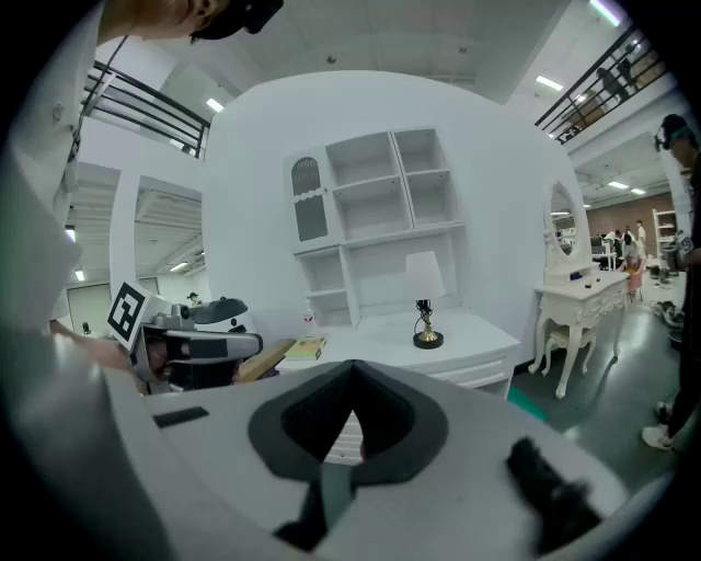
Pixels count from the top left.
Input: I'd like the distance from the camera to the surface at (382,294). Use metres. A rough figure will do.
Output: 1.14 metres.
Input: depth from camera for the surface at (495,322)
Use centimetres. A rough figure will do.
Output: 98 centimetres.
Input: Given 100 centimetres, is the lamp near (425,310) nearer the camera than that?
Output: Yes.
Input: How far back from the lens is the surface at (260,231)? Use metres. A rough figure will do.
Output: 1.30 metres.
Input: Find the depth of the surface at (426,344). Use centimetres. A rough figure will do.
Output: 62 centimetres.
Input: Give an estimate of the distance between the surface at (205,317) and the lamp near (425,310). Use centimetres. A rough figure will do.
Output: 130 centimetres.
